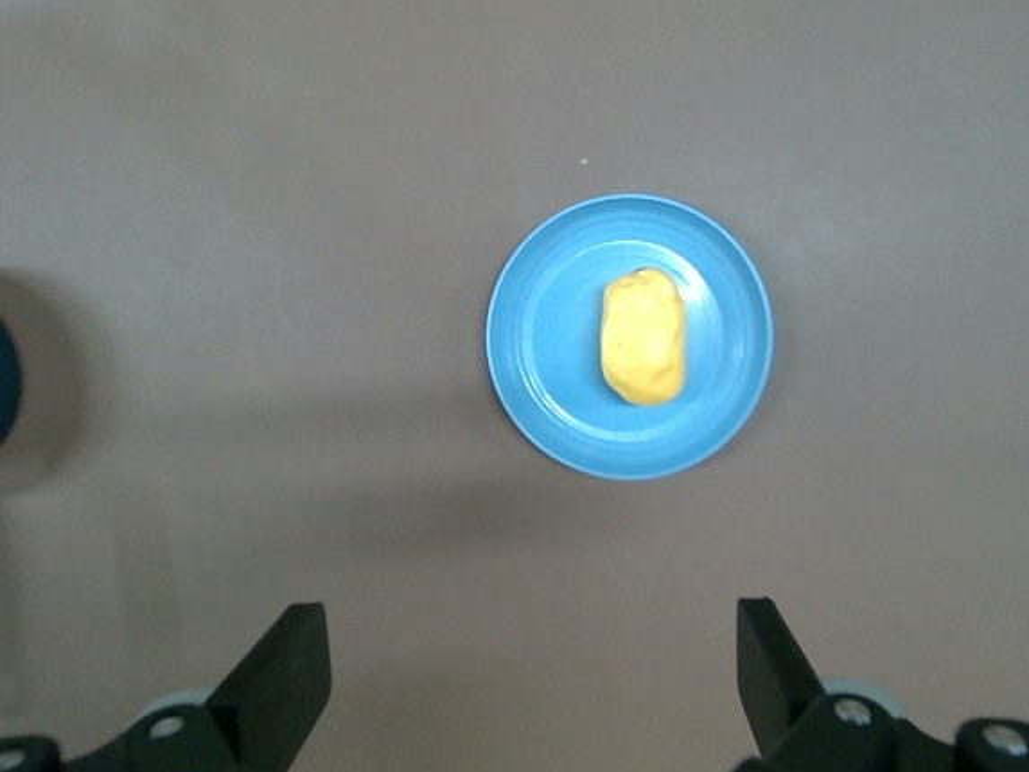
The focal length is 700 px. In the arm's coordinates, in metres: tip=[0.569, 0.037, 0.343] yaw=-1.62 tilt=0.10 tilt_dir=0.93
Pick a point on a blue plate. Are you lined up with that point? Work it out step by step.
Blue plate: at (545, 316)
Spot straight below the gripper: (598, 413)
Offset right in the image ≈ -0.037 m
Offset up in the image ≈ 0.069 m
Image right, in the arm's axes = (cos(yaw), sin(yaw)) = (cos(-1.62), sin(-1.62)) = (-0.049, -0.999)
Image up, in the arm's axes = (-sin(yaw), cos(yaw)) = (0.999, -0.049)
Move = offset right · image right + offset up · image up = -0.037 · (-0.049, -0.999) + 0.069 · (0.999, -0.049) = (0.071, 0.034) m
Goal = tip + move = (0.569, 0.037) + (0.071, 0.034) = (0.640, 0.071) m
Distance to move = √(0.071² + 0.034²) = 0.079 m
Lined up (within 0.02 m)? 0.079 ≥ 0.02, so no
